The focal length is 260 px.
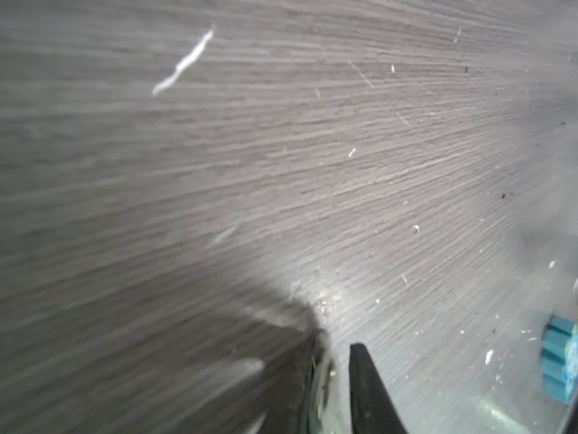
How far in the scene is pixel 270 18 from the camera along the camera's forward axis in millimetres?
83

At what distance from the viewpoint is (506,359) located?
185 millimetres

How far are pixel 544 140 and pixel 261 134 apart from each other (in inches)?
10.07

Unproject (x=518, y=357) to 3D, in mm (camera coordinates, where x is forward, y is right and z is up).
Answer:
(197, 197, -113)

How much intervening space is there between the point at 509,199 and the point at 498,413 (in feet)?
0.524

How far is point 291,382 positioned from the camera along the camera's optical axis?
7.4cm

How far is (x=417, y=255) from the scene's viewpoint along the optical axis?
0.125 meters

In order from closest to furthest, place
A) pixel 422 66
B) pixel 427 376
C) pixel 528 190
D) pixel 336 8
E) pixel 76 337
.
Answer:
pixel 76 337 < pixel 336 8 < pixel 422 66 < pixel 427 376 < pixel 528 190

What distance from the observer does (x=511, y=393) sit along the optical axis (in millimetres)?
195

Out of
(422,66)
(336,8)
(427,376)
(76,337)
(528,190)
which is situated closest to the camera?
(76,337)

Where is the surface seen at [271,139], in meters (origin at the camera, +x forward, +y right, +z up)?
(0.086, -0.005, 0.024)

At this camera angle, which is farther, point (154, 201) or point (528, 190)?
point (528, 190)

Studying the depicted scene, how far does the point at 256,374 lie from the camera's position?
92 mm

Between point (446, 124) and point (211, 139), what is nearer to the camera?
point (211, 139)

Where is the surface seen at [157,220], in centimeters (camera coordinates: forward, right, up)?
(7.5, -3.4, -0.1)

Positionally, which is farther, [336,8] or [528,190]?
[528,190]

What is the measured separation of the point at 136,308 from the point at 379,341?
0.097 meters

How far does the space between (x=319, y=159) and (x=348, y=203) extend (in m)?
0.021

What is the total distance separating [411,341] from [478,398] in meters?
0.100

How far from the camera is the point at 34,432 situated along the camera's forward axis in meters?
0.069

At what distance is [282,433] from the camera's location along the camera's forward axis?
5.9 centimetres

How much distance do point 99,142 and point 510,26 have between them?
23.4 centimetres

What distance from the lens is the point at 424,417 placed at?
139 millimetres
